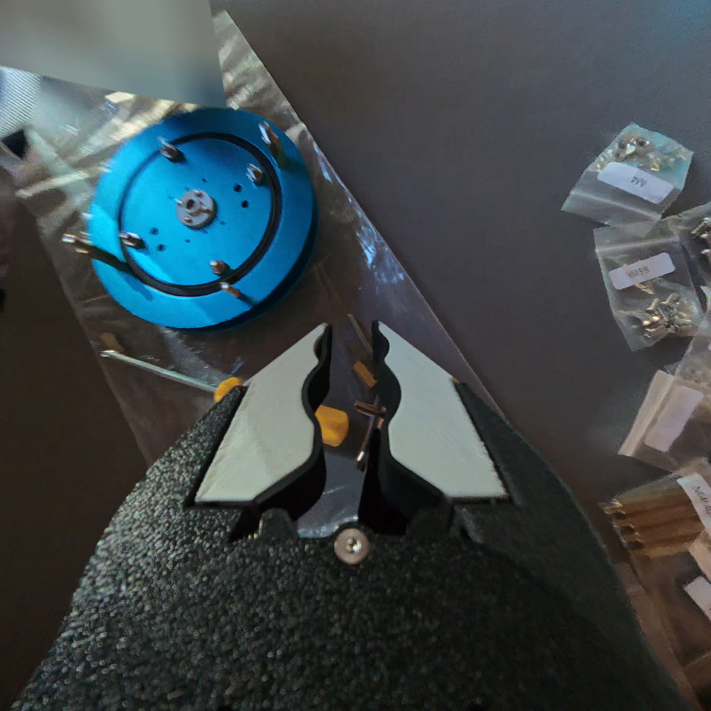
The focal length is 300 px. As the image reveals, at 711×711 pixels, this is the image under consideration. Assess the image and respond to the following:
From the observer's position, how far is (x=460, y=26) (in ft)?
0.583

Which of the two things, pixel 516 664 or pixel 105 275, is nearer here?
pixel 516 664

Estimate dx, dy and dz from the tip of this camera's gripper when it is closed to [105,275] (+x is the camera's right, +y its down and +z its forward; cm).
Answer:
(-12.8, -2.6, 0.2)

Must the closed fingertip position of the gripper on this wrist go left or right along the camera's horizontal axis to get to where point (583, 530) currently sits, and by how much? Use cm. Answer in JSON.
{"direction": "right", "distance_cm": 4.5}

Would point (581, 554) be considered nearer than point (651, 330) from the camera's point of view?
Yes

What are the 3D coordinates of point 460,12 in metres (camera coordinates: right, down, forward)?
(0.063, -0.206, 0.179)

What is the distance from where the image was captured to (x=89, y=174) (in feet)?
0.639

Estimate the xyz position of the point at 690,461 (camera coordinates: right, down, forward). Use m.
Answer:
(0.150, 0.048, 0.134)

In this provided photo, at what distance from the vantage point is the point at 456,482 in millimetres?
66

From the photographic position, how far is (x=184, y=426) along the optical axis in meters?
0.166

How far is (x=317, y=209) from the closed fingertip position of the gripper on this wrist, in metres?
0.066

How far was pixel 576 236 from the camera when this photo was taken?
155 millimetres

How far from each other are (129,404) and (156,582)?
0.155 metres

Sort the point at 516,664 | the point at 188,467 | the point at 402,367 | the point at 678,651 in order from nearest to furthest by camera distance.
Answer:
the point at 516,664
the point at 188,467
the point at 402,367
the point at 678,651

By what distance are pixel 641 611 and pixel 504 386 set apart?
109 mm

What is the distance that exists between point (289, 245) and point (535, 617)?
14.9cm

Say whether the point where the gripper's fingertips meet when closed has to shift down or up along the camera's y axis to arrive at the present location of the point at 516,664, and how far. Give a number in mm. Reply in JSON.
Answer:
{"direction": "down", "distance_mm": 56}

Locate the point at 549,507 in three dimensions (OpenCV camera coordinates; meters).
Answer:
(0.040, 0.031, 0.061)

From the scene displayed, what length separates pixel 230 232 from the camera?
0.150 metres

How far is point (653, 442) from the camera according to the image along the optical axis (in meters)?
0.135

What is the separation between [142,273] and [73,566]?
16.4 cm

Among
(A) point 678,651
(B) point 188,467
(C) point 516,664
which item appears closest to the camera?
(C) point 516,664

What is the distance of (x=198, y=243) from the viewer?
15.1cm

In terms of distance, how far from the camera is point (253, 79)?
0.622ft

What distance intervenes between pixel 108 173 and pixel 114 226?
32 mm

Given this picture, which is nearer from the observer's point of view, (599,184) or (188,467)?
(188,467)

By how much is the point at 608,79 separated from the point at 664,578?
25.2 cm
